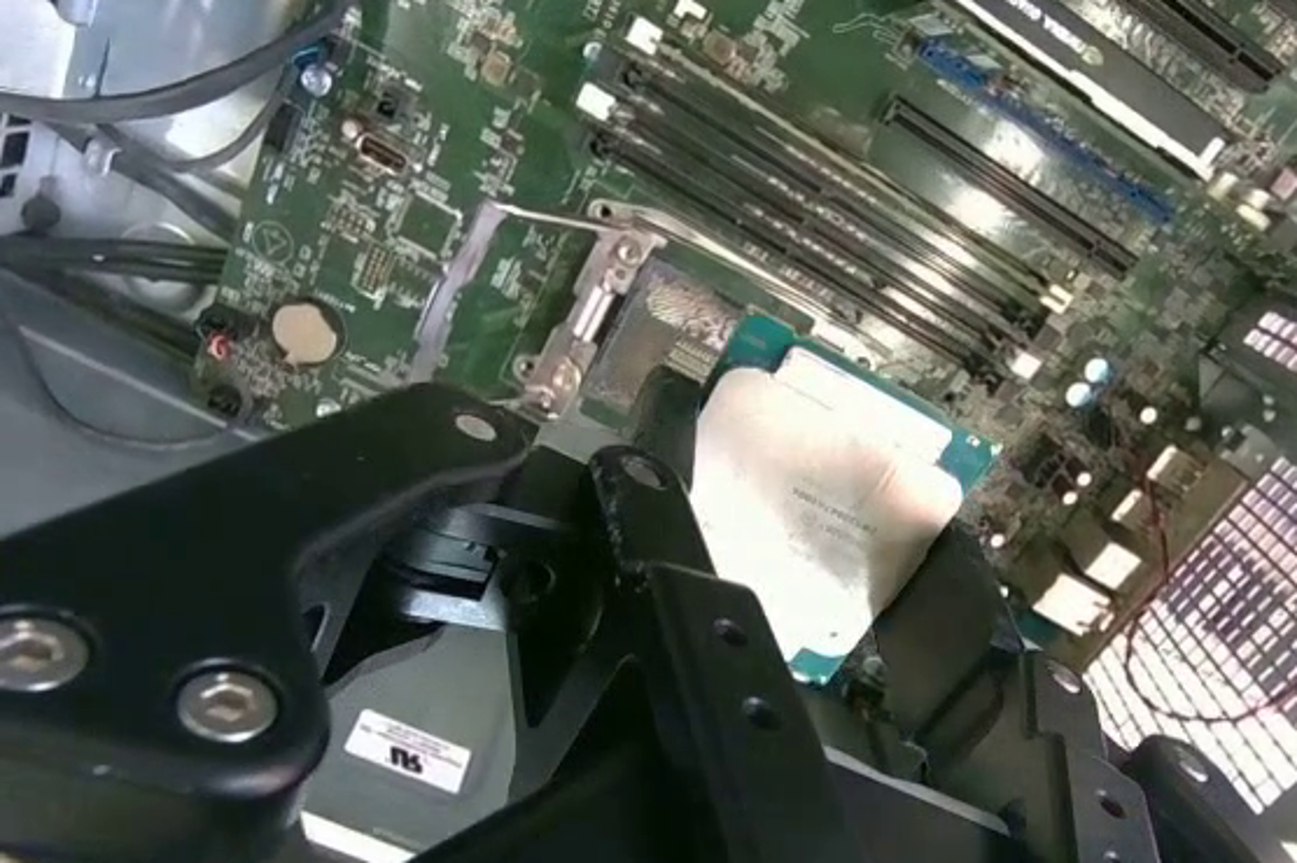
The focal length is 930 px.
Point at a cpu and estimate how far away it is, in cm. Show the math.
Location: (822, 514)
Edge pixels: (698, 419), (910, 572)
Apparent size = √((910 − 698)² + (572 − 419)²) = 261 px
Physical size ≈ 4.2 cm
Distance = focal length × physical size / apparent size = 930 × 4.2 / 261 = 15.0 cm
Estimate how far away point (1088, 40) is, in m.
0.20
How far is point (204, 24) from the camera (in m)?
0.27
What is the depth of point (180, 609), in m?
0.07
